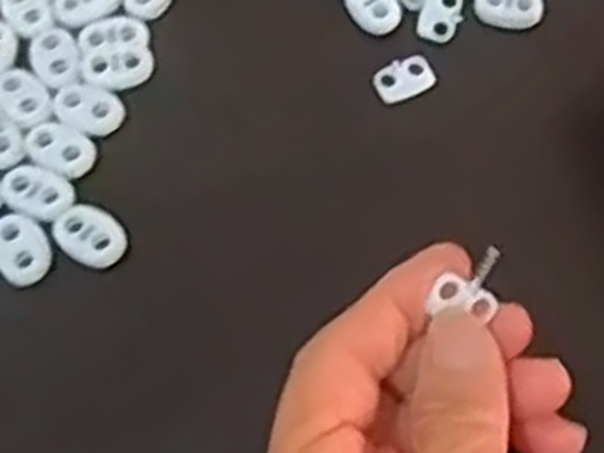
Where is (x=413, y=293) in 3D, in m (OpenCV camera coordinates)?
(0.028, 0.016, 0.265)

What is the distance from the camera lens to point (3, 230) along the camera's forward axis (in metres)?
0.334

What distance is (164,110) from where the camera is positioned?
352mm

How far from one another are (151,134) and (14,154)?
4.1 cm

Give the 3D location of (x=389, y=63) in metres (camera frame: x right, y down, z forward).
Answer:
(0.029, -0.053, 0.350)

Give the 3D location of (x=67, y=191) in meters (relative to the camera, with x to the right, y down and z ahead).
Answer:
(-0.071, -0.011, 0.339)

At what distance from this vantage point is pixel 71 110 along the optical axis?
34.9 centimetres

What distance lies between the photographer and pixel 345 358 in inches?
9.97

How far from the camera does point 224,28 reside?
36.4 cm

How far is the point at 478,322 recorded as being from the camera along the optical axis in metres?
0.266

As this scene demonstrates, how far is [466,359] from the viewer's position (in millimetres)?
259

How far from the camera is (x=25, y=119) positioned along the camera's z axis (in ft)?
1.141

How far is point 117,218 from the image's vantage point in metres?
0.335
